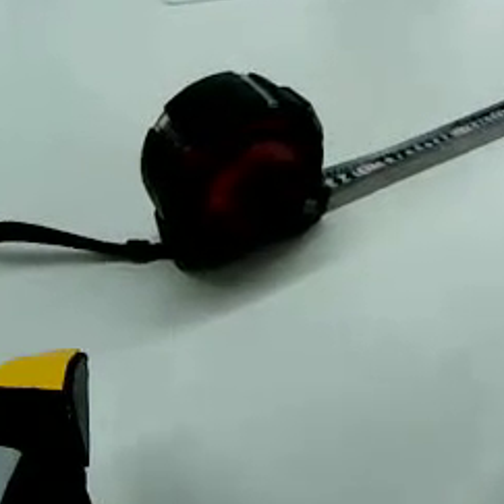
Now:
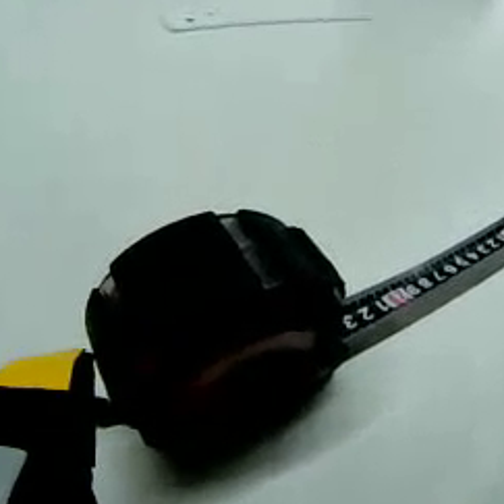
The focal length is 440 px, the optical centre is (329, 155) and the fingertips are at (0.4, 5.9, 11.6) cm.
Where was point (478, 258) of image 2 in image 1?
[433, 147]
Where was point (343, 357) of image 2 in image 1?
[326, 204]
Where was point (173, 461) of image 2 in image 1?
[196, 278]
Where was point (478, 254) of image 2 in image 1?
[433, 144]
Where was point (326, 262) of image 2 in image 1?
[310, 106]
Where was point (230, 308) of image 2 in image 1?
[244, 119]
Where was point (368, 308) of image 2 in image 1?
[345, 174]
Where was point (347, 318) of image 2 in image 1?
[329, 180]
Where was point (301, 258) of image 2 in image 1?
[293, 98]
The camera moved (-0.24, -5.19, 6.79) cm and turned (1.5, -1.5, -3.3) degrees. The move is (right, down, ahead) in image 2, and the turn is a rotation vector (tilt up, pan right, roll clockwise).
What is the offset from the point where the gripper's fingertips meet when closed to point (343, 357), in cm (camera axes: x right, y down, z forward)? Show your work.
Match in image 1: (326, 204)
Lens distortion: too large to triangulate
Depth: about 17.3 cm
Right of the camera: about 0.6 cm
Down from the camera: about 8.6 cm
Offset = (right, down, depth) - fingertips = (0.6, 8.6, 17.3) - (0.4, 5.9, 11.6) = (0.2, 2.7, 5.7) cm
Is that point where the fingertips would close? no
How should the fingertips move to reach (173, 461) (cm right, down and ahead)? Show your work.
Match in image 1: (196, 278)
Lens distortion: too large to triangulate
Depth: about 12.7 cm
Right of the camera: about -5.8 cm
Down from the camera: about 11.4 cm
Offset = (right, down, depth) - fingertips = (-5.8, 11.4, 12.7) - (0.4, 5.9, 11.6) = (-6.2, 5.5, 1.1) cm
Is that point where the fingertips would close? no
